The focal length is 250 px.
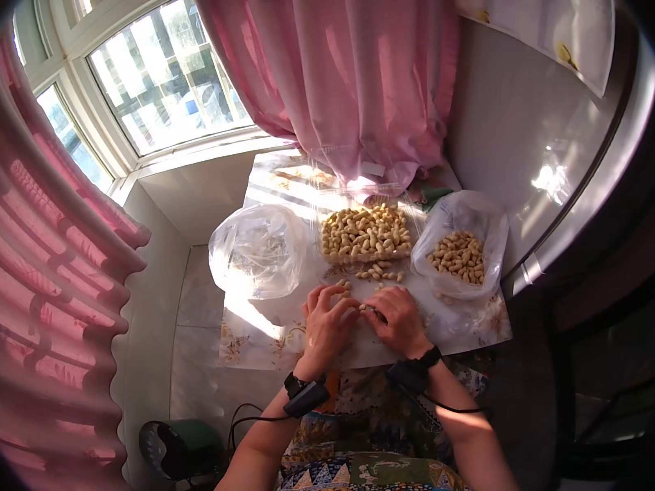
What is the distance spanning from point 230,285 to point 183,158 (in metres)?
0.62

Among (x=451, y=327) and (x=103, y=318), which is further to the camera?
(x=103, y=318)

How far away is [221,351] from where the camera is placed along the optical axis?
1.426 ft

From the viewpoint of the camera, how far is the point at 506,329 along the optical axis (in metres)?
0.40

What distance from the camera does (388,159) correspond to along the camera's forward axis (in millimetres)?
627

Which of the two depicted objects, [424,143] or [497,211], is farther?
[424,143]

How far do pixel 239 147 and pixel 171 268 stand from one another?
0.67 meters

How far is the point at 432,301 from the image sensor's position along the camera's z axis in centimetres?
45.6

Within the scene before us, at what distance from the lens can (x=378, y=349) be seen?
415 millimetres

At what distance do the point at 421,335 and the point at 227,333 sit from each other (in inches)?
14.44

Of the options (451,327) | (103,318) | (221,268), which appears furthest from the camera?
(103,318)

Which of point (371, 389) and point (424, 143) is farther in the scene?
point (424, 143)

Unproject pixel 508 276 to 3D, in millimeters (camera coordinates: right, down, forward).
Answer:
(392, 69, 437)

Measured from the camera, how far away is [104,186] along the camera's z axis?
0.74 meters

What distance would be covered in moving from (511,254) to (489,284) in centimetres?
9.6

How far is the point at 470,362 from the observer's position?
422mm

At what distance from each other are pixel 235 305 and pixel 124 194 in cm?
76.9

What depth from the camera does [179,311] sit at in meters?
1.04

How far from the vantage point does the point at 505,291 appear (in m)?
0.44

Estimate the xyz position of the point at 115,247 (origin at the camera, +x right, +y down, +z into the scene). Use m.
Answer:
(-0.699, 0.011, 0.610)

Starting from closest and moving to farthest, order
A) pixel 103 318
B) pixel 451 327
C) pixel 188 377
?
pixel 451 327, pixel 103 318, pixel 188 377

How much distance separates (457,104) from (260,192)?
2.055 ft

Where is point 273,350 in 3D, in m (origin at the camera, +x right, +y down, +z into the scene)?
(-0.099, 0.197, 0.433)
